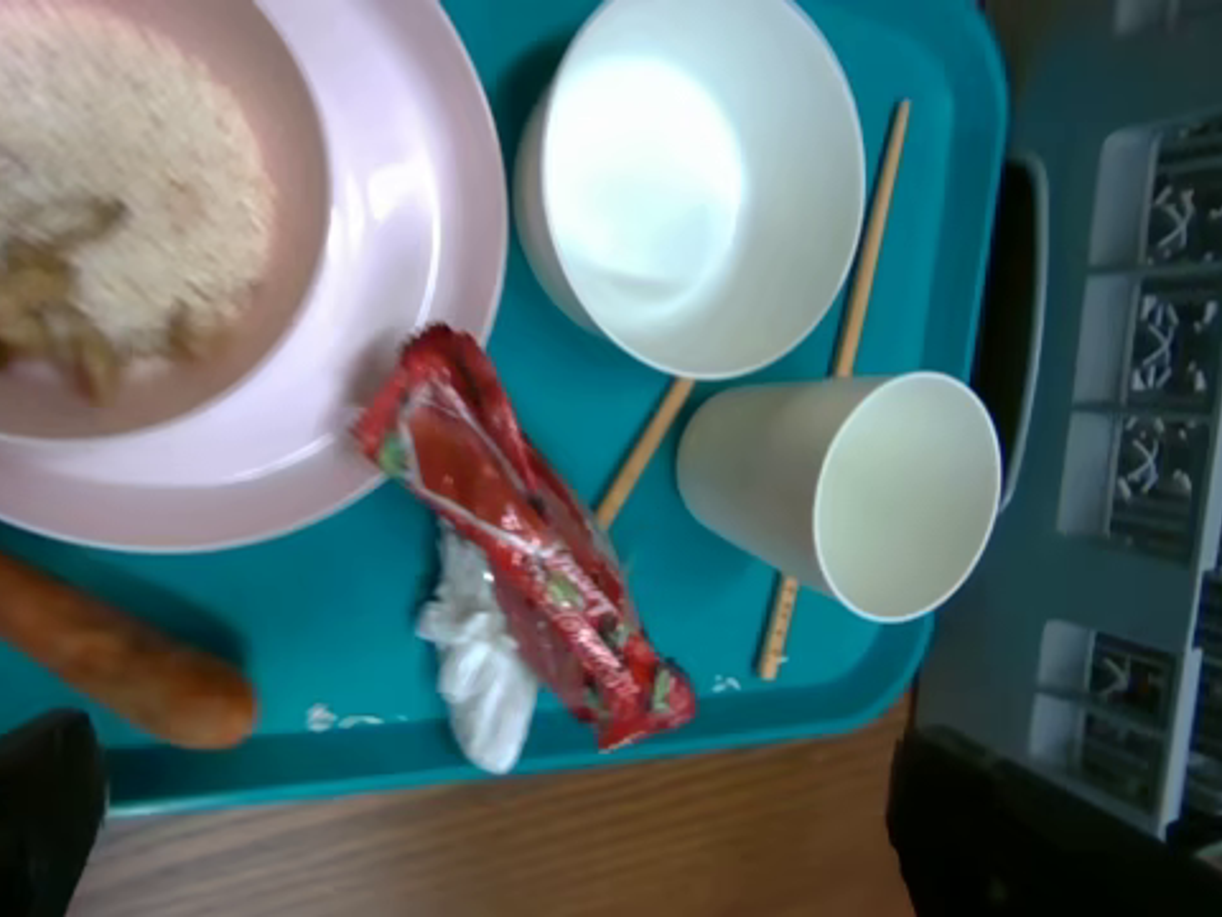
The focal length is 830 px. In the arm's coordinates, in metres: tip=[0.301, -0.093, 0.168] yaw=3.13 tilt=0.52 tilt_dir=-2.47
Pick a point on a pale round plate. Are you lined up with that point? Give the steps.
Pale round plate: at (238, 475)
Spot straight below the gripper: (274, 505)
Gap right in the image ≈ -0.008 m
Gap up in the image ≈ 0.008 m
Image right, in the arm's axes = (cos(yaw), sin(yaw)) = (cos(3.13), sin(3.13)) = (-1.000, 0.012)
Image up, in the arm's axes = (-sin(yaw), cos(yaw)) = (-0.012, -1.000)
Move = gap right × image right + gap up × image up = -0.008 × (-1.000, 0.012) + 0.008 × (-0.012, -1.000) = (0.008, -0.008) m
Target = tip + move = (0.301, -0.093) + (0.008, -0.008) = (0.309, -0.101) m
Length of the move = √(0.008² + (-0.008)²) = 0.011 m
Lined up (within 0.02 m)? 0.011 < 0.02, so yes
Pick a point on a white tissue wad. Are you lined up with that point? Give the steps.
White tissue wad: at (487, 683)
Spot straight below the gripper: (274, 505)
Gap right in the image ≈ 0.064 m
Gap up in the image ≈ -0.060 m
Image right, in the arm's axes = (cos(yaw), sin(yaw)) = (cos(3.13), sin(3.13)) = (-1.000, 0.012)
Image up, in the arm's axes = (-sin(yaw), cos(yaw)) = (-0.012, -1.000)
Move = gap right × image right + gap up × image up = 0.064 × (-1.000, 0.012) + (-0.060) × (-0.012, -1.000) = (-0.063, 0.061) m
Target = tip + move = (0.301, -0.093) + (-0.063, 0.061) = (0.238, -0.032) m
Length of the move = √((-0.063)² + 0.061²) = 0.088 m
Lined up (within 0.02 m)? 0.088 ≥ 0.02, so no
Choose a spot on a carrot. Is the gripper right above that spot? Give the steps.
Carrot: at (171, 689)
Spot straight below the gripper: (274, 505)
Gap right in the image ≈ -0.030 m
Gap up in the image ≈ -0.047 m
Image right, in the arm's axes = (cos(yaw), sin(yaw)) = (cos(3.13), sin(3.13)) = (-1.000, 0.012)
Image up, in the arm's axes = (-sin(yaw), cos(yaw)) = (-0.012, -1.000)
Move = gap right × image right + gap up × image up = -0.030 × (-1.000, 0.012) + (-0.047) × (-0.012, -1.000) = (0.031, 0.047) m
Target = tip + move = (0.301, -0.093) + (0.031, 0.047) = (0.332, -0.046) m
Length of the move = √(0.031² + 0.047²) = 0.056 m
Lined up (within 0.02 m)? 0.056 ≥ 0.02, so no
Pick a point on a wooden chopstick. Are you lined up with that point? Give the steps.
Wooden chopstick: at (782, 610)
Spot straight below the gripper: (274, 505)
Gap right in the image ≈ 0.204 m
Gap up in the image ≈ -0.060 m
Image right, in the arm's axes = (cos(yaw), sin(yaw)) = (cos(3.13), sin(3.13)) = (-1.000, 0.012)
Image up, in the arm's axes = (-sin(yaw), cos(yaw)) = (-0.012, -1.000)
Move = gap right × image right + gap up × image up = 0.204 × (-1.000, 0.012) + (-0.060) × (-0.012, -1.000) = (-0.203, 0.062) m
Target = tip + move = (0.301, -0.093) + (-0.203, 0.062) = (0.098, -0.031) m
Length of the move = √((-0.203)² + 0.062²) = 0.212 m
Lined up (within 0.02 m)? 0.212 ≥ 0.02, so no
